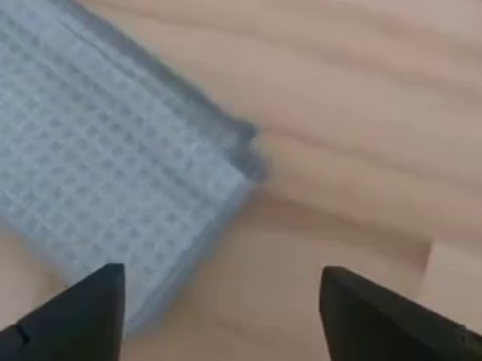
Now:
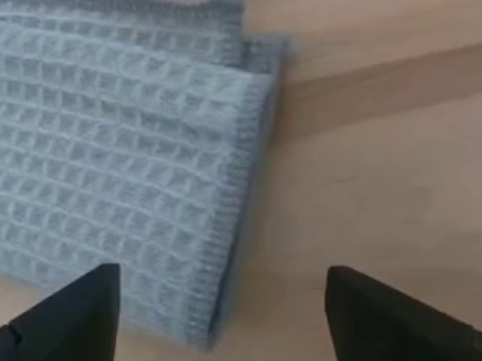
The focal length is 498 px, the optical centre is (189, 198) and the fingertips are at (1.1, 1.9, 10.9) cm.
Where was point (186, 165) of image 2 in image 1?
[180, 212]
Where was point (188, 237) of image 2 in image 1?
[162, 258]
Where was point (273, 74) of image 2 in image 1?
[253, 181]
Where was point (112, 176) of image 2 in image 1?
[125, 194]
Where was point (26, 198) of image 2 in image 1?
[53, 177]
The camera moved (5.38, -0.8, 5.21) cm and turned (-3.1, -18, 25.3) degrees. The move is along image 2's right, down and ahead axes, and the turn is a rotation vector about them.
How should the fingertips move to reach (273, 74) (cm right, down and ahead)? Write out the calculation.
In image 1: (253, 181)
Lens distortion: small
Corrected for the turn = (253, 181) rotated by (3.1, 18, -25.3) degrees = (398, 87)
Parallax in x = 398 - 273 = 125 px
Pixels from centre = 398 - 189 = 209 px
Depth = (focal length × move right - pixels from centre × move ahead) / parallax = (498 × 5.38 - 209 × 5.21) / 125 = (2679.24 - 1088.89) / 125 = 1590.35 / 125 = 12.7 cm
Right of the camera = (x - centre x) × depth / focal length = (273 - 189) × 12.7 / 498 = 2.1 cm
Down from the camera = (y - centre y) × depth / focal length = (74 - 198) × 12.7 / 498 = -3.2 cm
From the fingertips = (right, down, depth) - fingertips = (2.1, -3.2, 12.7) - (1.1, 1.9, 10.9) = (1.0, -5.1, 1.8) cm
Between the fingers? no
